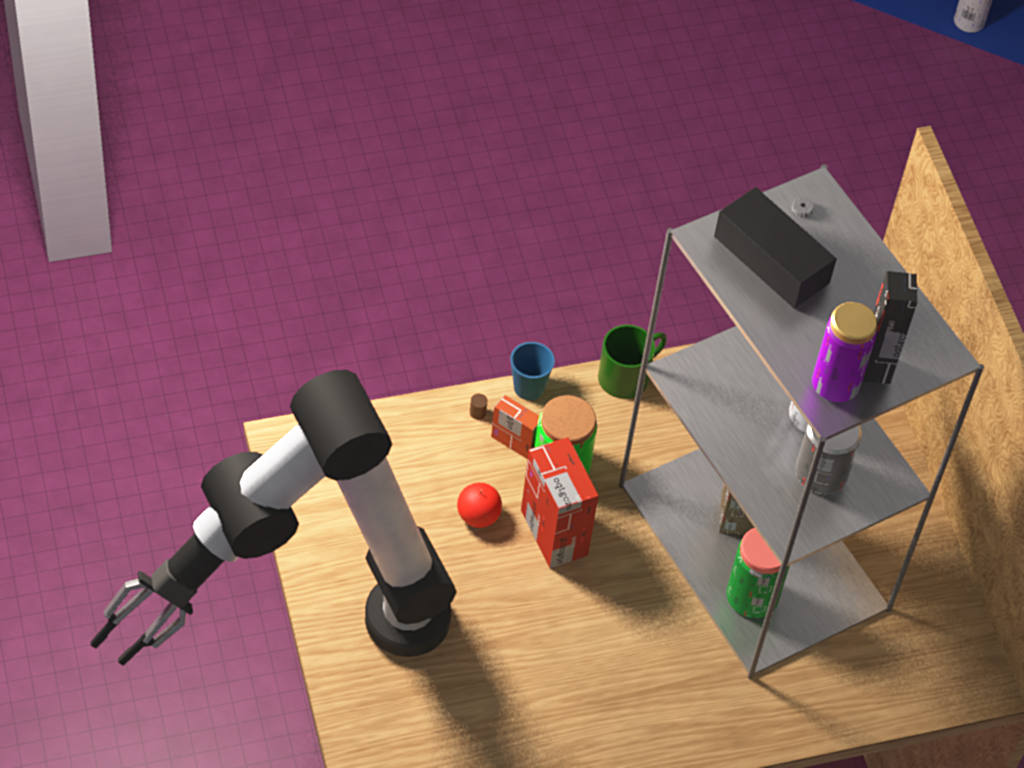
Looking through the camera, pixel column 570, row 477 is about 3.74m away.
Looking through the camera, pixel column 513, row 374 is about 3.97m away.
Looking through the camera, the cylinder near column 478, row 406 is about 3.96m away.
Looking through the camera, the box near column 559, row 502 is about 3.71m away.
